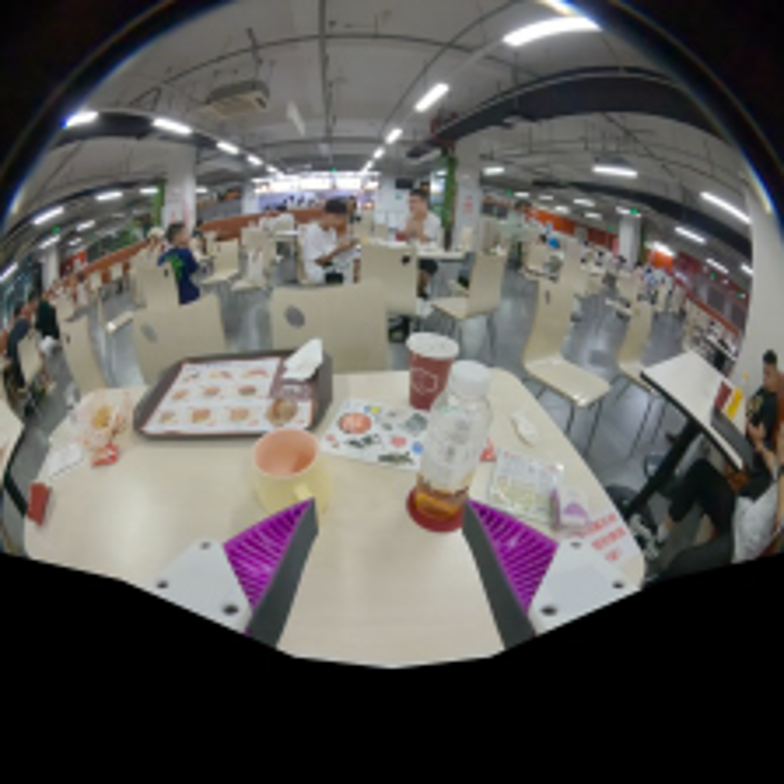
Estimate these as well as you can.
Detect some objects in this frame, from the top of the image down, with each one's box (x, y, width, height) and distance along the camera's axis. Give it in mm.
- beige chair: [203, 242, 39, 45], 3031 mm
- beige chair: [360, 245, 60, 73], 1731 mm
- beige chair: [430, 256, 74, 101], 1940 mm
- beige chair: [136, 262, 42, 46], 1651 mm
- beige chair: [270, 280, 118, 94], 894 mm
- beige chair: [522, 280, 87, 154], 1359 mm
- beige chair: [133, 298, 95, 87], 746 mm
- beige chair: [612, 301, 46, 151], 1535 mm
- red paper cup: [406, 332, 52, 78], 499 mm
- white tissue: [284, 340, 38, 42], 637 mm
- brown serving tray: [133, 350, 199, 91], 554 mm
- sticker sheet: [144, 357, 168, 77], 552 mm
- clear plastic bottle: [413, 360, 81, 162], 283 mm
- white table: [24, 371, 585, 294], 290 mm
- sticker sheet: [322, 399, 108, 73], 515 mm
- yellow cup: [252, 430, 80, 84], 395 mm
- sticker sheet: [486, 452, 78, 73], 415 mm

